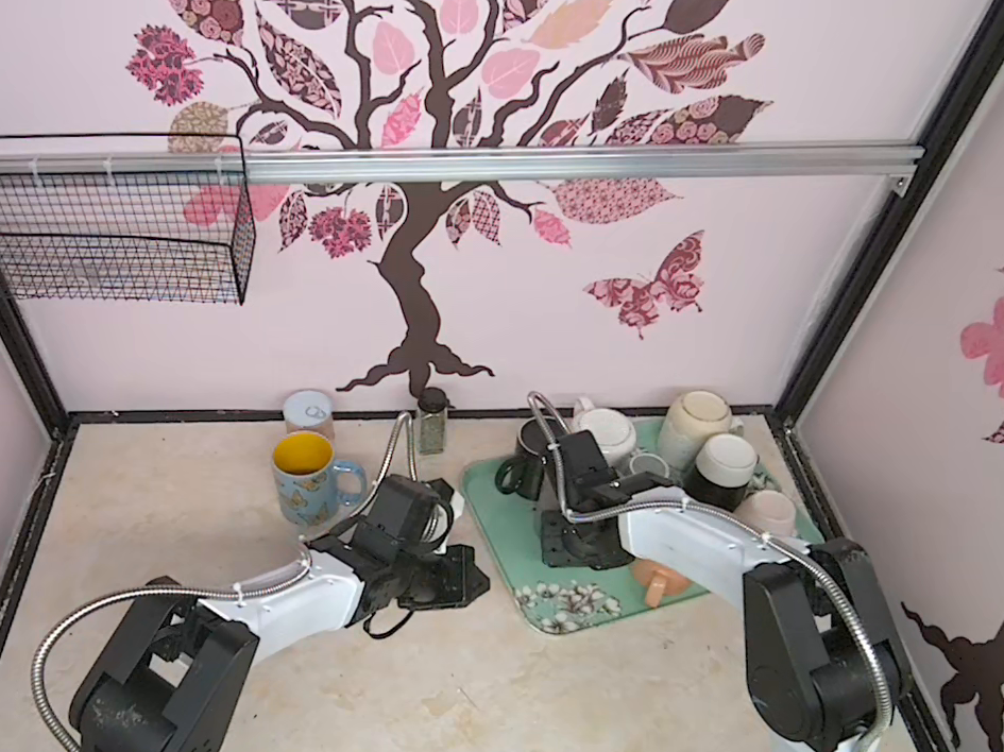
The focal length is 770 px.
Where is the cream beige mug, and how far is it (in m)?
(694, 415), 1.106 m
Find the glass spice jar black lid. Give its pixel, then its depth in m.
(432, 403), 1.129 m
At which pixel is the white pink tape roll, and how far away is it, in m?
(306, 410), 1.159 m
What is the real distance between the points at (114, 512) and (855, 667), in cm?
92.5
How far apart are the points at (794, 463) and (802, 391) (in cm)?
11.5
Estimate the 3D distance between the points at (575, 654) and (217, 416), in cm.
67.7
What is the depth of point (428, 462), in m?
1.160
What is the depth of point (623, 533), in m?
0.727
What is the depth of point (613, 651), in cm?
97.4
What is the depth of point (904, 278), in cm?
103.0
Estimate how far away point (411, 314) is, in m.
1.160
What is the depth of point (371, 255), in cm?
107.3
